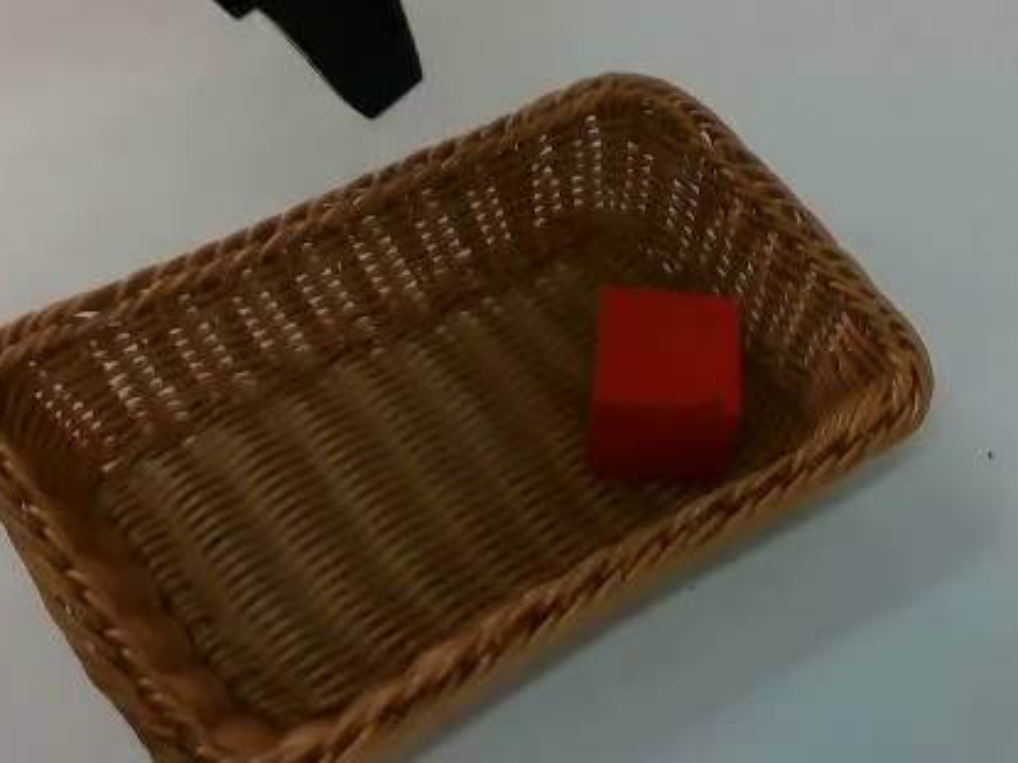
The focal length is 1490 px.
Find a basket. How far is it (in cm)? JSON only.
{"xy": [420, 435], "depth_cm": 54.7}
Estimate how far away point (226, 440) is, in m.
0.538
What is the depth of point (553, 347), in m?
0.573
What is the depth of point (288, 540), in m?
0.519
